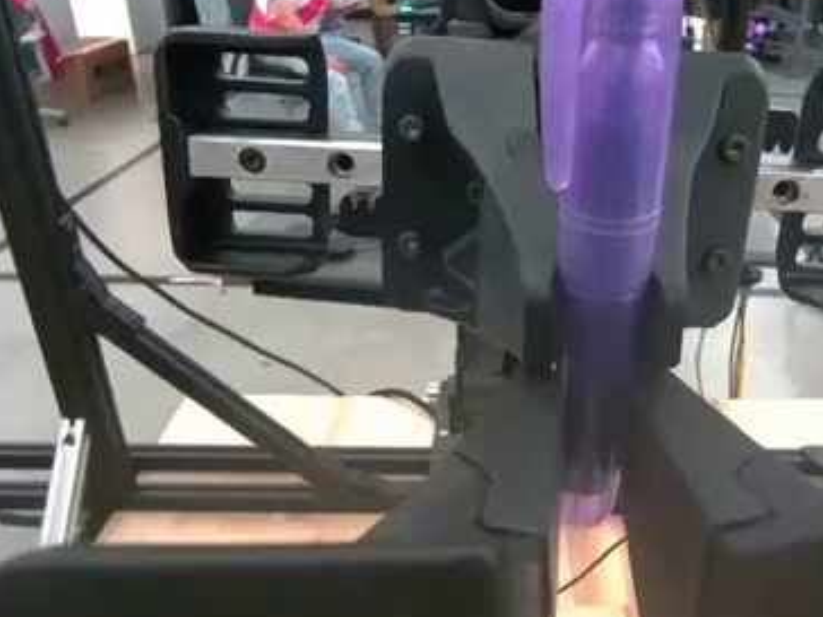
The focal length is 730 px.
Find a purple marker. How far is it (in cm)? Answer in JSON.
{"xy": [613, 3], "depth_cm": 7.8}
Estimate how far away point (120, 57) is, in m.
5.402
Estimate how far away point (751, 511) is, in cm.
6.3
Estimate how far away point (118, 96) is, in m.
5.520
